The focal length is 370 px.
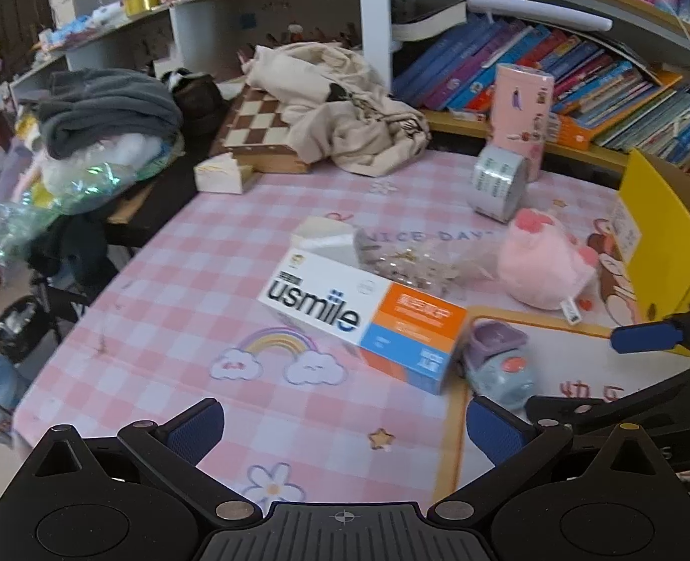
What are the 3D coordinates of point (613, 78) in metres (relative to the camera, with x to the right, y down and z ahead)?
(0.447, -0.353, 0.444)

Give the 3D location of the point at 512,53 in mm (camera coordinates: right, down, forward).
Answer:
(271, -380, 492)

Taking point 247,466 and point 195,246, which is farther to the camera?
point 195,246

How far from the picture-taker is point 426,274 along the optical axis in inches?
11.37

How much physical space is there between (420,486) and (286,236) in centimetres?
28.5

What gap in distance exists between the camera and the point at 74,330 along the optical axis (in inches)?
12.30

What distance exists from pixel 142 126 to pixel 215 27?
0.438 meters

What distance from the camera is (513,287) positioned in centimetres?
28.9

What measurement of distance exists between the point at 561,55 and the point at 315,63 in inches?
15.91

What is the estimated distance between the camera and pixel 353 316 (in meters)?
0.252

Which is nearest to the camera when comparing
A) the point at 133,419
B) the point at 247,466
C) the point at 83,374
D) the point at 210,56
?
the point at 247,466

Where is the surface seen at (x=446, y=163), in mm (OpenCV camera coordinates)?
(149, -176, 528)

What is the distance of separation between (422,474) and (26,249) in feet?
2.053

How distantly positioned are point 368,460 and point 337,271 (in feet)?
0.438

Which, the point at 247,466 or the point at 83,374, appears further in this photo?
the point at 83,374

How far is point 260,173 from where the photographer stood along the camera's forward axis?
52.1 cm

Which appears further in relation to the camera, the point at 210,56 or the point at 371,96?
the point at 210,56

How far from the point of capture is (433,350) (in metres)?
0.227

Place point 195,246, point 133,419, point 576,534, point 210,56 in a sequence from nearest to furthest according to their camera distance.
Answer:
point 576,534
point 133,419
point 195,246
point 210,56

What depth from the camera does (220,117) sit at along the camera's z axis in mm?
537

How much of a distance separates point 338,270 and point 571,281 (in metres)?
0.186

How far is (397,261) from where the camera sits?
0.951ft

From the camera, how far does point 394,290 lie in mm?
256
